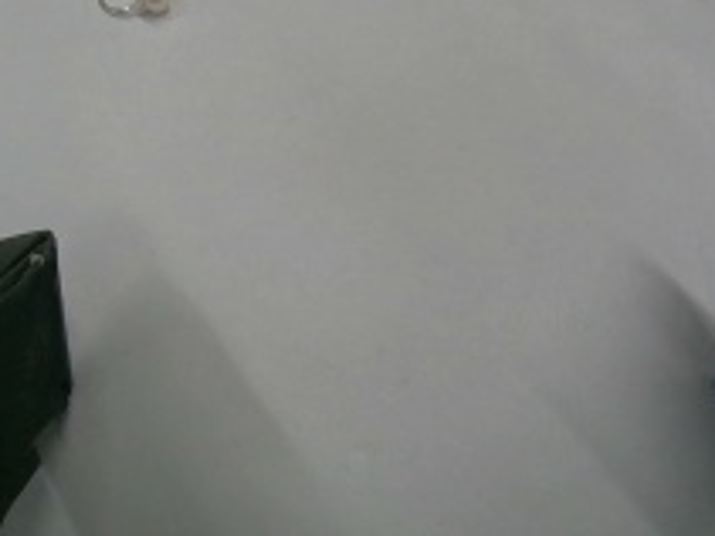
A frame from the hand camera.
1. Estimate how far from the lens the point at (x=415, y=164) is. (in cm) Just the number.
12.0
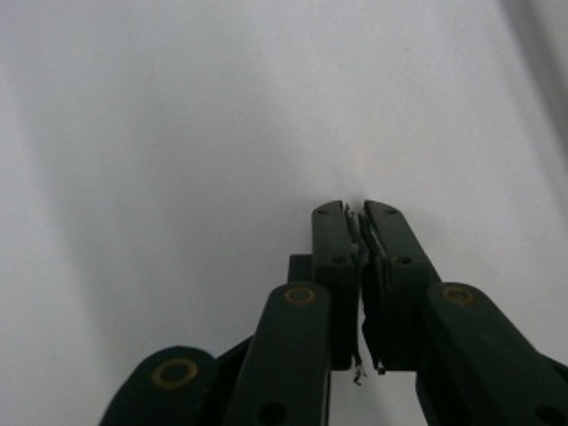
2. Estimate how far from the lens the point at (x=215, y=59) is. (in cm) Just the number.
11.9
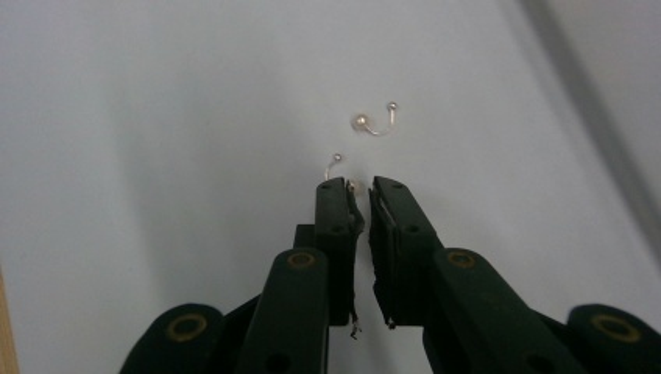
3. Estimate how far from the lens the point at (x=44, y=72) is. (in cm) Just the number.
14.0
